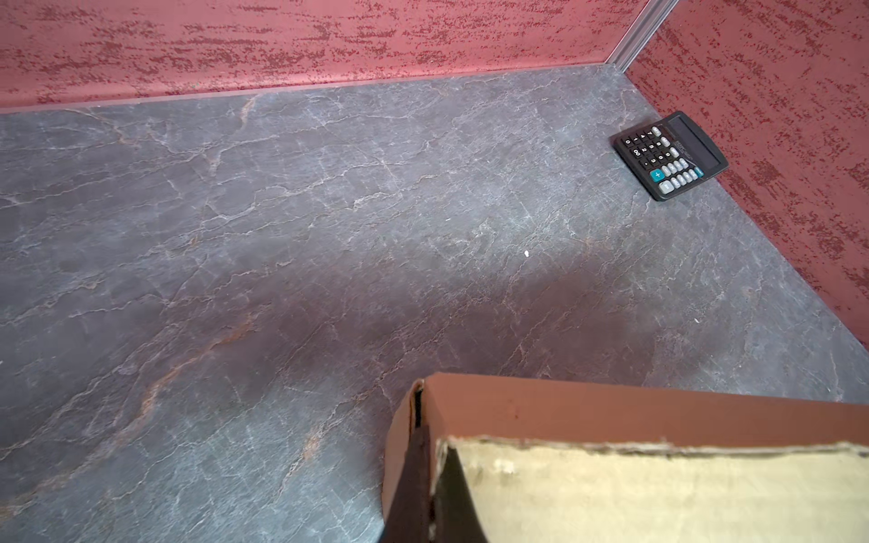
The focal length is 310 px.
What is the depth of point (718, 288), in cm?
41.7
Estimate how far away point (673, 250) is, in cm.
42.5
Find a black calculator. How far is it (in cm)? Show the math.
Position in the image: (668, 151)
Endpoints: (654, 123), (689, 189)
Size in pixels = √((689 - 654)² + (189 - 123)²) = 75 px
True size ≈ 11.8 cm
Distance = focal length · true size / size in pixels = 310 · 11.8 / 75 = 48.8 cm
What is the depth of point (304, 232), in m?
0.293
